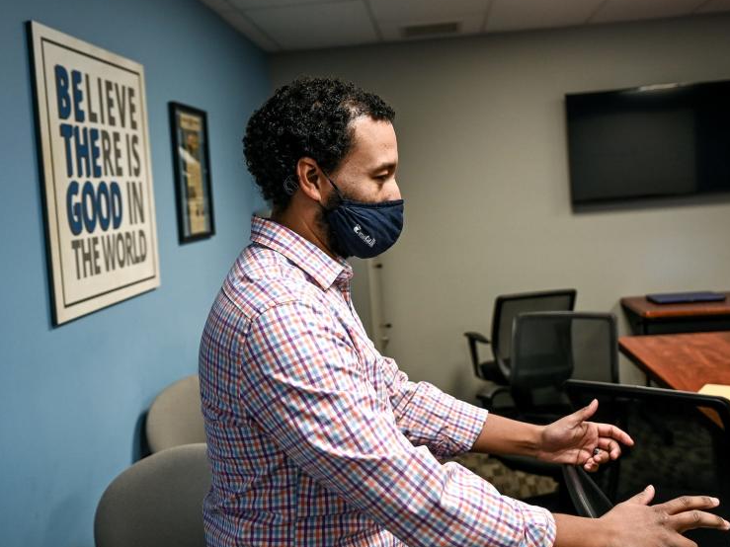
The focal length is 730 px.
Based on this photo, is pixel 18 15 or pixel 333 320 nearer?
pixel 333 320

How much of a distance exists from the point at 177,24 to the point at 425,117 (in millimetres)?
1820

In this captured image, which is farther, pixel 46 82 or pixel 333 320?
pixel 46 82

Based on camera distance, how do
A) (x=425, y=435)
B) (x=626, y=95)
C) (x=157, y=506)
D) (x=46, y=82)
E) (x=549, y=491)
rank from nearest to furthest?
1. (x=425, y=435)
2. (x=157, y=506)
3. (x=46, y=82)
4. (x=549, y=491)
5. (x=626, y=95)

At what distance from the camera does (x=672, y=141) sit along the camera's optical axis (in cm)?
428

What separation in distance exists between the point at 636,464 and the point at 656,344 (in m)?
1.46

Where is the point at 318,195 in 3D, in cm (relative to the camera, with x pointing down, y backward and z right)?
(-12, -116, -7)

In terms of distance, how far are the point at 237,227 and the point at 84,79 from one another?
1.73 m

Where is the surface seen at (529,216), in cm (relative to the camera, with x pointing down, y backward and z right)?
(-35, -448, 103)

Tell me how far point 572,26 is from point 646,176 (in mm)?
1006

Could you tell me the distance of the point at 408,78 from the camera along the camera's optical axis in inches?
177

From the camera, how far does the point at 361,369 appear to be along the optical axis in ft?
3.50

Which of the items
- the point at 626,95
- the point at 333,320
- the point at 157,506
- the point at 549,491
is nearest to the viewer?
the point at 333,320

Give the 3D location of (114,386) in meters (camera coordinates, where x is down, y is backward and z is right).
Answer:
(0.36, -2.33, -0.80)

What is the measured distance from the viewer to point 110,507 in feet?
5.57

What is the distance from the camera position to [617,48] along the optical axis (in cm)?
434

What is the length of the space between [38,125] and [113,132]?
17.4 inches

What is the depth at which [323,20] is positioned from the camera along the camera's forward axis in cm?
381

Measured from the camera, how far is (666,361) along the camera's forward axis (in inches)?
105

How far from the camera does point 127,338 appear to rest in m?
2.46

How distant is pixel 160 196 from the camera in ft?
9.30

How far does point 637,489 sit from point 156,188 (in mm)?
2001

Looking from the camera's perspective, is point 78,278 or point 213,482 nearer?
point 213,482
